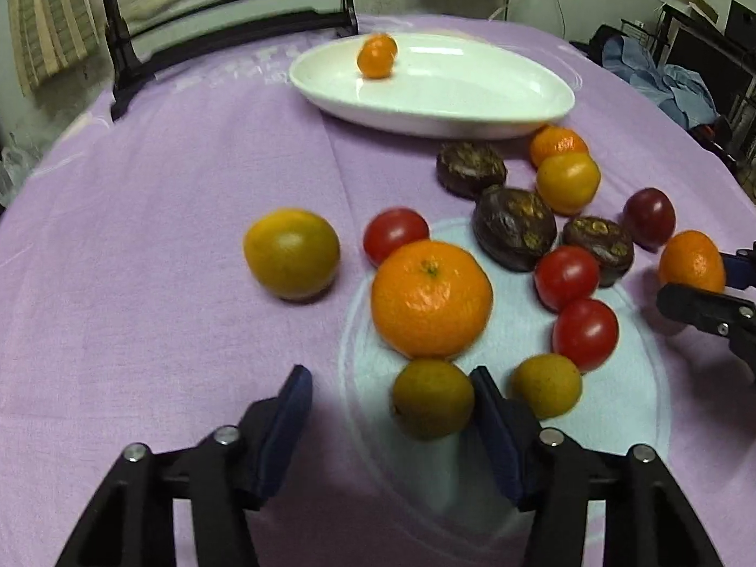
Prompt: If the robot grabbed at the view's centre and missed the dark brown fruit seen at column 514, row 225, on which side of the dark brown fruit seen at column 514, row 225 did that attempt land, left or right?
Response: Left

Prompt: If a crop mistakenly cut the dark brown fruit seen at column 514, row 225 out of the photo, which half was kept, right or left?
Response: Left

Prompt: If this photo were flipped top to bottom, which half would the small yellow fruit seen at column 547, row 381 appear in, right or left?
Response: Right

